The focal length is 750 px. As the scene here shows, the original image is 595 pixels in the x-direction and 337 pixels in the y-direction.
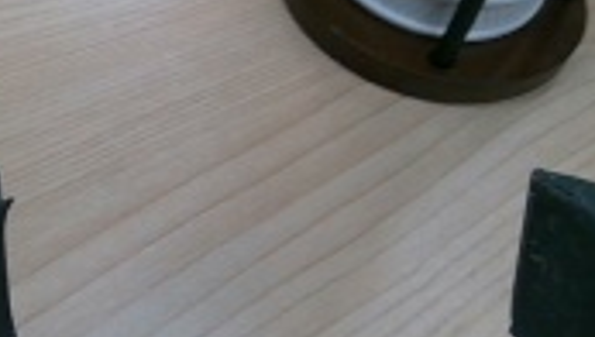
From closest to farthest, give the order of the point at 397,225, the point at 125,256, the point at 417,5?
the point at 125,256 → the point at 397,225 → the point at 417,5

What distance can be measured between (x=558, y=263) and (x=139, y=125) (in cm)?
14.1

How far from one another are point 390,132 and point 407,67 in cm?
2.1

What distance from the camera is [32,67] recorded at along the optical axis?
0.215 metres

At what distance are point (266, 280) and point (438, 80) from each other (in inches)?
3.44

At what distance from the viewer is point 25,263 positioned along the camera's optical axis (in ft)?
0.587

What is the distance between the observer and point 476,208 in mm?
224

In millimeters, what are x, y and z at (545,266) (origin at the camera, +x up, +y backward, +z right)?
(-12, -100, 31)

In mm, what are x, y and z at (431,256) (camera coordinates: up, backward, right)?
(-24, -211, 36)

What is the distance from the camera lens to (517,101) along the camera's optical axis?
25.5 centimetres

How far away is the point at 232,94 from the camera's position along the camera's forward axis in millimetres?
228

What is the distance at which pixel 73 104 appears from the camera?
21.1 centimetres

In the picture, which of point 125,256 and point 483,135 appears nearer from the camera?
point 125,256

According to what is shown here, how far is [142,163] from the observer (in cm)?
20.5

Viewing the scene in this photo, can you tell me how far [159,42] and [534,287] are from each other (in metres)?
0.160

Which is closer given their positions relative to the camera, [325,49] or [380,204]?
[380,204]

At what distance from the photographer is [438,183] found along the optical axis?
22.7cm

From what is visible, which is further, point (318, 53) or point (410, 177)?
point (318, 53)

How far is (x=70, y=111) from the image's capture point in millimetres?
209

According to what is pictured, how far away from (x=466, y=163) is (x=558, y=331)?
0.457 ft

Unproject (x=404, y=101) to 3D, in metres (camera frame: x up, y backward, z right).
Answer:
(0.021, -0.243, 0.032)

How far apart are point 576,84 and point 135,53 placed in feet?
0.484

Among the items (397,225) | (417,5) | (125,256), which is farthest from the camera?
(417,5)
